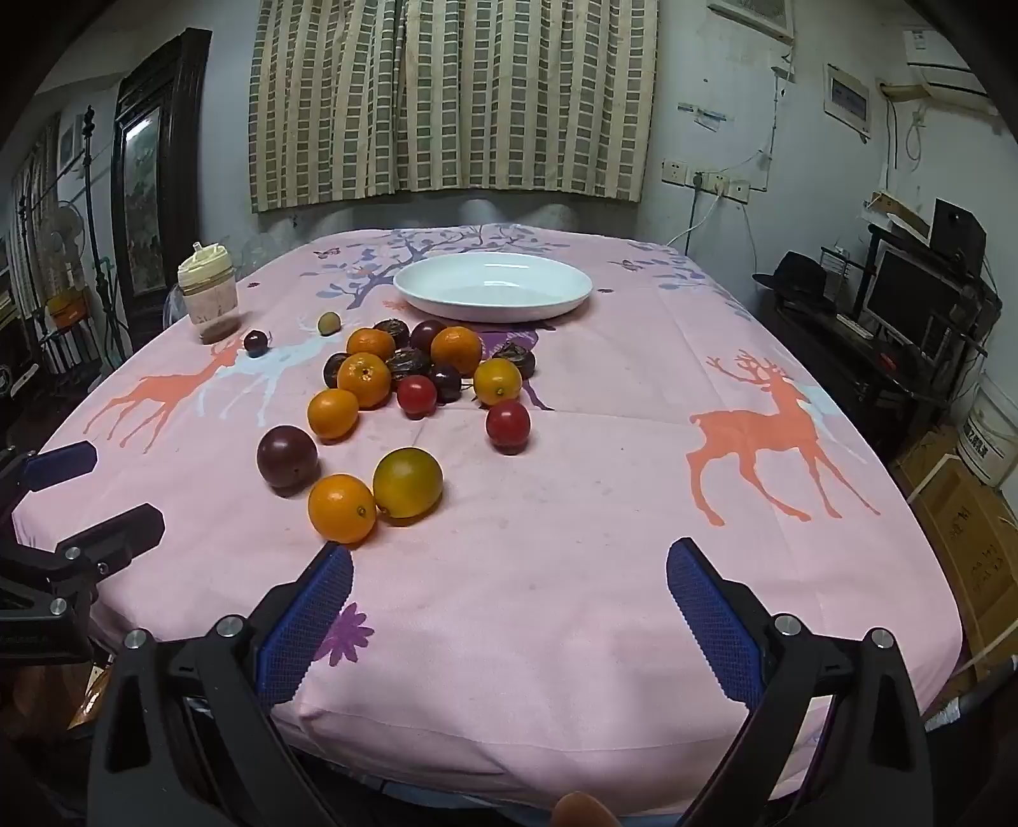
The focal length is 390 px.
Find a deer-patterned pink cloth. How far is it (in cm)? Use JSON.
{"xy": [510, 650], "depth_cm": 14.3}
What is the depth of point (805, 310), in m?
0.90
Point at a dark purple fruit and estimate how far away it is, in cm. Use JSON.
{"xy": [287, 455], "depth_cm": 20.9}
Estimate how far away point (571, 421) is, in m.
0.29
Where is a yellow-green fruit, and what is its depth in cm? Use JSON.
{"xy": [408, 475], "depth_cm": 20.1}
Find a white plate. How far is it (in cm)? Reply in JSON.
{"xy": [461, 285], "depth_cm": 52.5}
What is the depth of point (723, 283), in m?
1.23
